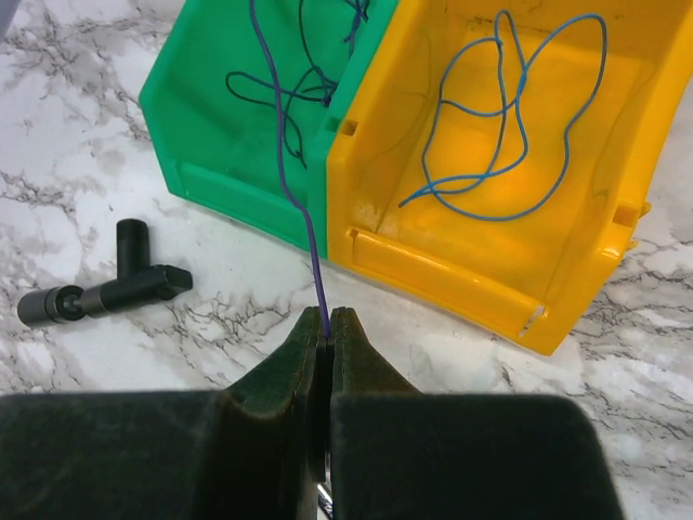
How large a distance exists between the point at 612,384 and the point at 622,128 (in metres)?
0.121

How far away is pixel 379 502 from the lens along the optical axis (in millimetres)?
29

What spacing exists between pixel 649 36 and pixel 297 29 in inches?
8.30

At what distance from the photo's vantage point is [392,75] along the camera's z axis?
18.9 cm

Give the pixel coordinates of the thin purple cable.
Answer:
(280, 145)

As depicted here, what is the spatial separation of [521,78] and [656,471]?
8.07 inches

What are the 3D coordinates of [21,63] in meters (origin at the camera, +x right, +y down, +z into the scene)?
(-0.306, -0.185, 0.392)

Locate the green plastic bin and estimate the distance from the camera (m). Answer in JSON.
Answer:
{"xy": [233, 195], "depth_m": 0.244}

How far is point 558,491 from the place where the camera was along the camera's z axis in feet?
0.095

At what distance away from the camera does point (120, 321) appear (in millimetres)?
305

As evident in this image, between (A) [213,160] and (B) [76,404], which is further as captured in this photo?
(A) [213,160]

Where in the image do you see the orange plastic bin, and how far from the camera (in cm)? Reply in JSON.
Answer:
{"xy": [434, 265], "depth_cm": 19.8}

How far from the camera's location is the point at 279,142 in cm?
27.3

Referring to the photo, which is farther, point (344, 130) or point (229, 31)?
point (229, 31)

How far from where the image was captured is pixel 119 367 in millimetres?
297

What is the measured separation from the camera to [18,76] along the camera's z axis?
1.277 feet

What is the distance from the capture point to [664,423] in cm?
19.9

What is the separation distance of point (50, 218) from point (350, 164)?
11.52 inches

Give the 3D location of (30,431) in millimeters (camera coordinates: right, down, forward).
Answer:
(-24, 13, 32)

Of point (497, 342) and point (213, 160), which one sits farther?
point (213, 160)
